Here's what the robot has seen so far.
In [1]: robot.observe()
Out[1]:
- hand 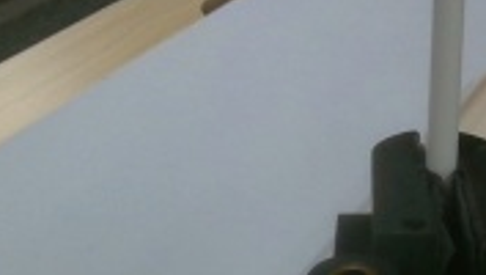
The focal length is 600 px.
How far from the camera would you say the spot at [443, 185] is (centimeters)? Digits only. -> 9.2
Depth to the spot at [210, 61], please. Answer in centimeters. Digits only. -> 48.3
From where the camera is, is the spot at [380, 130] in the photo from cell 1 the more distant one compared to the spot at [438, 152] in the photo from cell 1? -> Yes
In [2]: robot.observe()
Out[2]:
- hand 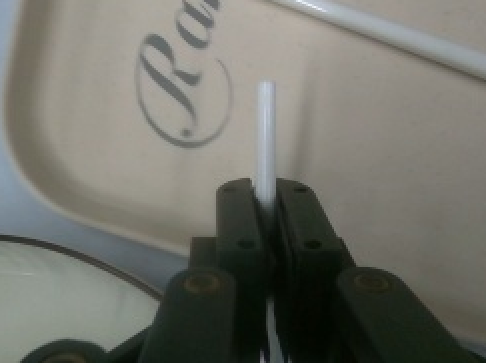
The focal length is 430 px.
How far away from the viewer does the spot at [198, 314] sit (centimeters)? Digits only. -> 6.4
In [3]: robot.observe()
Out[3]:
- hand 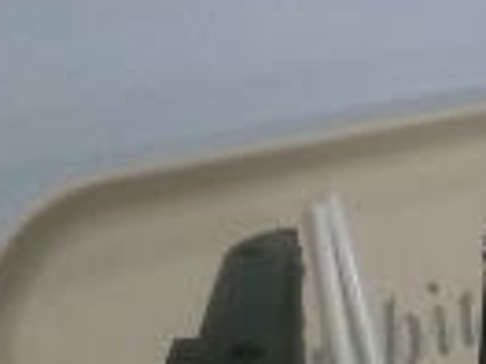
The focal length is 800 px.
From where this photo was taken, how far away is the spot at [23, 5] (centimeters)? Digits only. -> 18.7
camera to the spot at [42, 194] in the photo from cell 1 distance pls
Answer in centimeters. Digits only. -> 40.0
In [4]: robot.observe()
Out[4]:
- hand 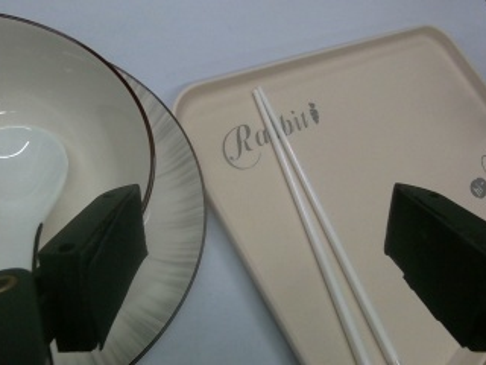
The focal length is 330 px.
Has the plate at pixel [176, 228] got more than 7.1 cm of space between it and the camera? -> Yes
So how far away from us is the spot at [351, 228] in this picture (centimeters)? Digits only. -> 24.6
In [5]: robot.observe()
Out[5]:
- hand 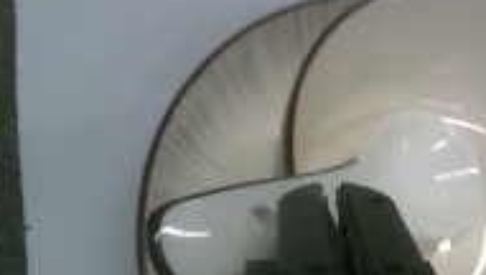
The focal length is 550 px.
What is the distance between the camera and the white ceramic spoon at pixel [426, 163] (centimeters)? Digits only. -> 16.9
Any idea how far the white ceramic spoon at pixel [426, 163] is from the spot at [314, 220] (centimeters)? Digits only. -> 8.7
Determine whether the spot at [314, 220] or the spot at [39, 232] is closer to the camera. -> spot at [314, 220]
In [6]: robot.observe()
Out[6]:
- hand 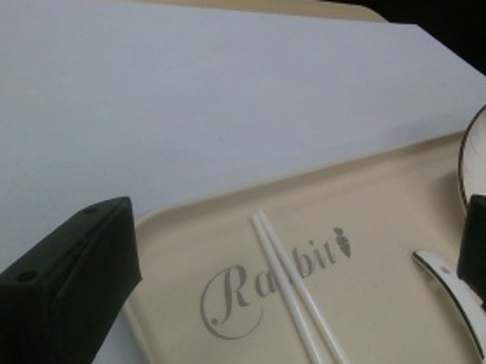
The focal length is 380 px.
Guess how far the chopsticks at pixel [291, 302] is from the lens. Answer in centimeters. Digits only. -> 17.4
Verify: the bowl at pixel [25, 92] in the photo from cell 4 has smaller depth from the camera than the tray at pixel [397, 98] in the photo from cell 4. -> Yes
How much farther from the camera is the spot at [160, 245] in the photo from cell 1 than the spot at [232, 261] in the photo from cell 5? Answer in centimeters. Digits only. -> 26.2
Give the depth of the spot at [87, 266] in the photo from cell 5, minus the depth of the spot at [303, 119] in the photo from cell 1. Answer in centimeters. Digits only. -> -24.8
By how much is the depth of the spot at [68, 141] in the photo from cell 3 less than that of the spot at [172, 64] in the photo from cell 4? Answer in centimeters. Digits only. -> 6.1
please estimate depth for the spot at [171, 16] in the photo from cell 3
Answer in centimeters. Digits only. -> 19.9
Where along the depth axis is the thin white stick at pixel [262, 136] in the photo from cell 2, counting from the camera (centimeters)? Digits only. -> 10.7
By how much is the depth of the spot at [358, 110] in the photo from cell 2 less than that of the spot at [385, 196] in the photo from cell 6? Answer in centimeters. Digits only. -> 13.1
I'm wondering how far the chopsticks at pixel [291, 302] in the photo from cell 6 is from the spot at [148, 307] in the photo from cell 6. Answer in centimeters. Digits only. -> 6.4
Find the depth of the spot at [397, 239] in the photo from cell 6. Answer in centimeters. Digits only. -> 23.0
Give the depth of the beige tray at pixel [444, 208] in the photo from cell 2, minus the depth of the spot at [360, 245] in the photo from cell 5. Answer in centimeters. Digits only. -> 4.0
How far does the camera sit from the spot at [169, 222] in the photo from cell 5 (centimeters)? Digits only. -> 10.0
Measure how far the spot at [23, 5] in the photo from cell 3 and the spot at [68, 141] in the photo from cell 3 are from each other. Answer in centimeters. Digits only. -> 3.4
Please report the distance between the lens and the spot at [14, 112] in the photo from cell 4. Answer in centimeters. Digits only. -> 16.9
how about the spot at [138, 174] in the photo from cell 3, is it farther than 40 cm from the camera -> No
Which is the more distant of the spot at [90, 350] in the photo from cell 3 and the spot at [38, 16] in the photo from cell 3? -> spot at [38, 16] in the photo from cell 3
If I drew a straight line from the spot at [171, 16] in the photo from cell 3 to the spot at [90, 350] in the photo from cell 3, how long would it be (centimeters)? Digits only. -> 8.5
